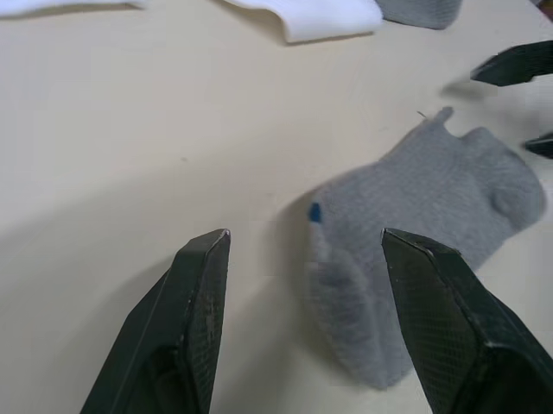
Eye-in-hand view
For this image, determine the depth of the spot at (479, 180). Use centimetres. 20.1
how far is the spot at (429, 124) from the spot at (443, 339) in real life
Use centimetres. 18.5
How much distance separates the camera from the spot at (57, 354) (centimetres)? 8.9
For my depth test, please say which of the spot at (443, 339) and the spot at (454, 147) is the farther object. spot at (454, 147)
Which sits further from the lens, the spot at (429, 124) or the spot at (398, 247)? spot at (429, 124)
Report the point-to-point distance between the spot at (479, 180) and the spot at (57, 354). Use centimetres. 21.7
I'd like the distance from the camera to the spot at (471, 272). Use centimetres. 6.9
